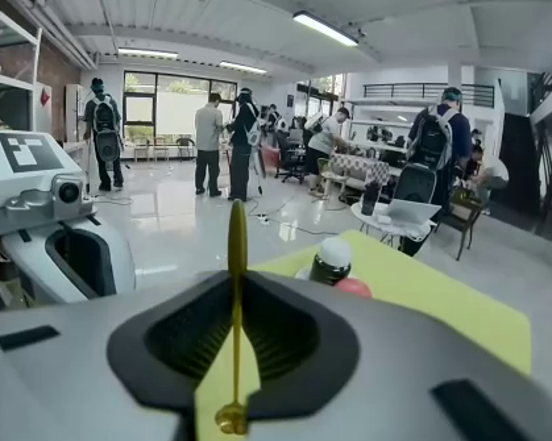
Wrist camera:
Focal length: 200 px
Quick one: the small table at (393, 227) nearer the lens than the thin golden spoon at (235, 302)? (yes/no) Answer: no
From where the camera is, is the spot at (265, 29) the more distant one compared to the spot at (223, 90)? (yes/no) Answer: no
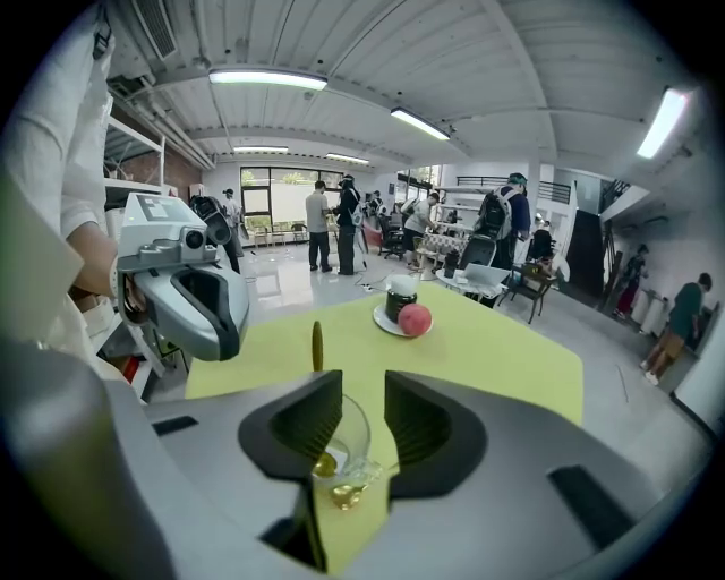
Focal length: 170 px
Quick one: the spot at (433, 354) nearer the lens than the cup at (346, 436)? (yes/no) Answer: no
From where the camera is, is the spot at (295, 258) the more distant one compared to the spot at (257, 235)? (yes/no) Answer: no
